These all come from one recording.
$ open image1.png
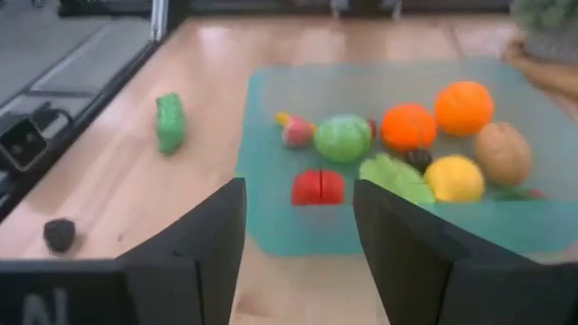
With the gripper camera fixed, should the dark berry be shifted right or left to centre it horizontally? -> right
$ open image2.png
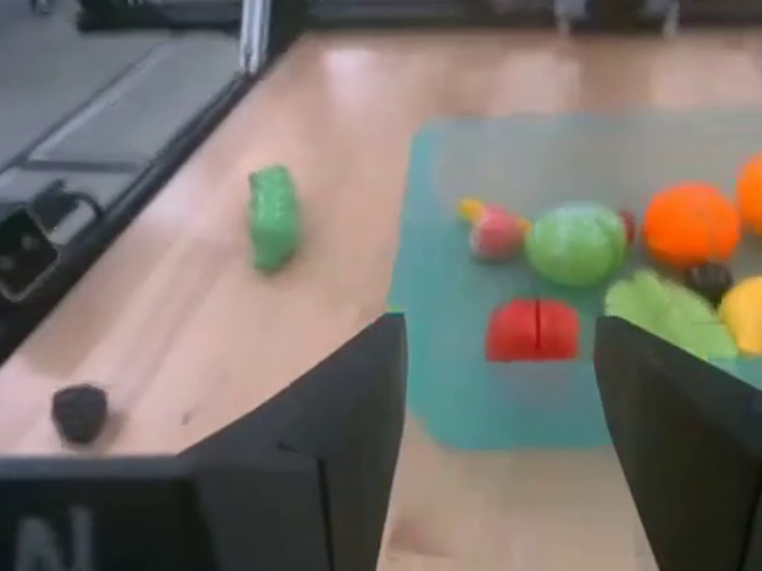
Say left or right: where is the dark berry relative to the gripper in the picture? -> left
